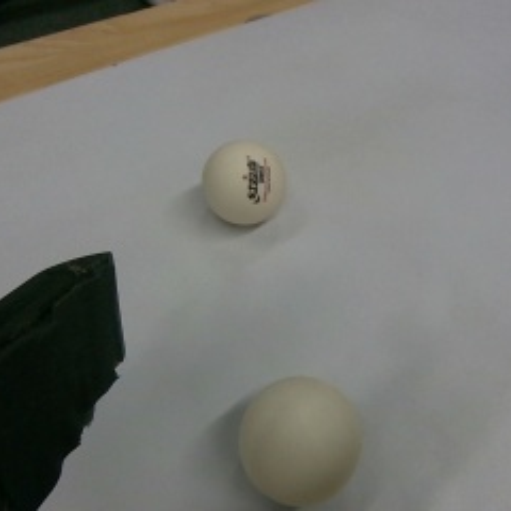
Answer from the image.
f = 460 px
Does the printed ball near column 243, row 184 measure narrower than 20mm?
Options: No | Yes
-> No
to bring the printed ball near column 243, row 184 to the plain ball near column 299, row 439, closer to camera or farther from camera?
Options: closer | farther
-> closer
Down or up in the picture: which way must the plain ball near column 299, row 439 go to end up at the printed ball near column 243, row 184?
Options: up | down
-> up
